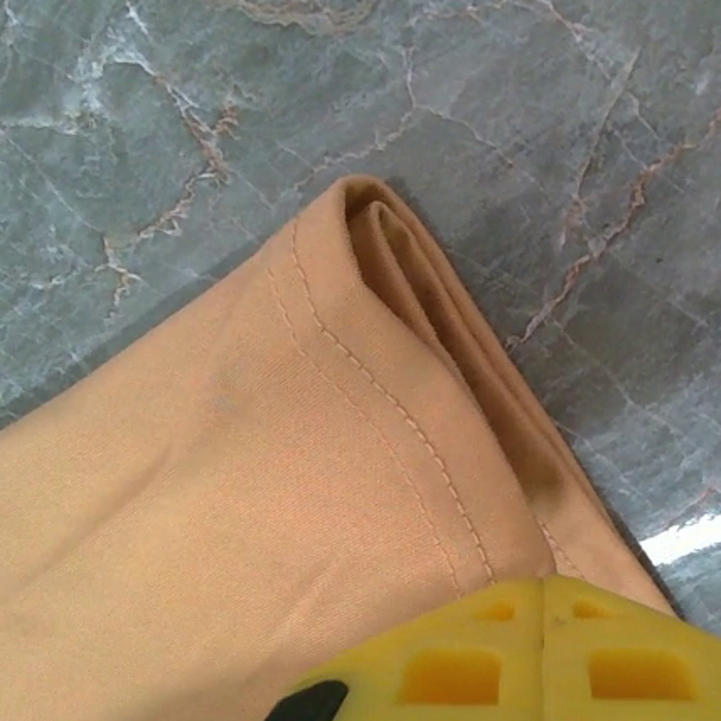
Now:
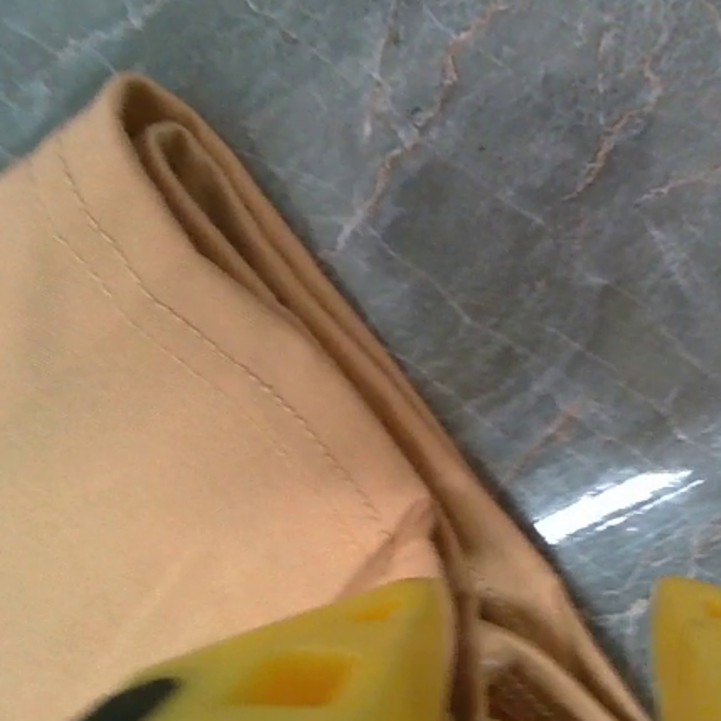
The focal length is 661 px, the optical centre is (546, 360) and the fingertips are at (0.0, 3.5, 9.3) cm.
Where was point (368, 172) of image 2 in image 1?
[558, 274]
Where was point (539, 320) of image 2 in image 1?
[694, 407]
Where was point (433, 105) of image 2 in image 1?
[621, 222]
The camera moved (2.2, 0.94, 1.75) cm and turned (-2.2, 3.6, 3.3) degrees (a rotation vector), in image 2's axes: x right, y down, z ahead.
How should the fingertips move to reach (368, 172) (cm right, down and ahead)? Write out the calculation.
In image 1: (558, 274)
Lens distortion: small
Without the rotation = (558, 274) rotated by (2.2, -3.6, -3.3) degrees = (511, 249)
Disparity in x = 511 − 368 = 143 px
Pixels from centre = 511 − 546 = -35 px
Depth = (focal length × move right − pixels from centre × move ahead) / disparity = (661 × 2.2 − (-35) × 1.75) / 143 = (1454.2 − (-61.25)) / 143 = 1515.45 / 143 = 10.6 cm
Right of the camera = (x − centre x) × depth / focal length = (368 − 546) × 10.6 / 661 = -2.9 cm
Down from the camera = (y − centre y) × depth / focal length = (172 − 360) × 10.6 / 661 = -3.0 cm
Offset = (right, down, depth) − fingertips = (-2.9, -3.0, 10.6) − (0.0, 3.5, 9.3) = (-2.9, -6.5, 1.3) cm
Between the fingers? no
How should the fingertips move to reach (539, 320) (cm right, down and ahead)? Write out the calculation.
In image 1: (694, 407)
Lens distortion: small
Without the rotation = (694, 407) rotated by (2.2, -3.6, -3.3) degrees = (652, 374)
Disparity in x = 652 − 539 = 113 px
Pixels from centre = 652 − 546 = 106 px
Depth = (focal length × move right − pixels from centre × move ahead) / disparity = (661 × 2.2 − 106 × 1.75) / 113 = (1454.2 − 185.5) / 113 = 1268.7 / 113 = 11.2 cm
Right of the camera = (x − centre x) × depth / focal length = (539 − 546) × 11.2 / 661 = -0.1 cm
Down from the camera = (y − centre y) × depth / focal length = (320 − 360) × 11.2 / 661 = -0.7 cm
Offset = (right, down, depth) − fingertips = (-0.1, -0.7, 11.2) − (0.0, 3.5, 9.3) = (-0.1, -4.2, 1.9) cm
Between the fingers? no
